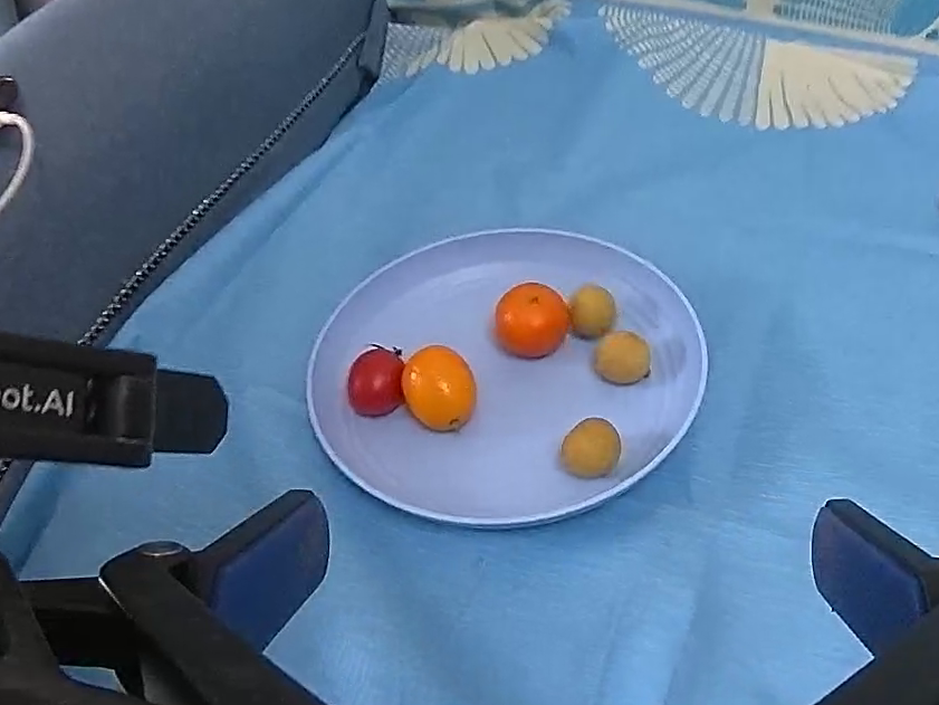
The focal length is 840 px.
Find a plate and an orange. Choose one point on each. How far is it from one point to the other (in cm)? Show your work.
Plate: at (490, 475), depth ≈ 37.3 cm
Orange: at (434, 379), depth ≈ 38.2 cm
Gap in the image plane ≈ 5.0 cm
Depth gap = 38.2 - 37.3 = 0.9 cm
Total distance = √(gap in the image plane² + depth gap²) = √(5.0² + 0.9²) = 5.1 cm
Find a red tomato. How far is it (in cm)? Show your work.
Location: (372, 384)
Edges: (375, 346), (375, 416)
Size in the image = 416 - 346 = 70 px
Physical size ≈ 3.4 cm
Distance from the camera = focal length × physical size / size in the image = 840 × 3.4 / 70 = 40.8 cm
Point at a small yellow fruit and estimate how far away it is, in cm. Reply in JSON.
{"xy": [590, 449], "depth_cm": 36.0}
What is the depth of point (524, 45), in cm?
66.3
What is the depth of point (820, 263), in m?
0.471
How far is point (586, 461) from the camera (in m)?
0.360
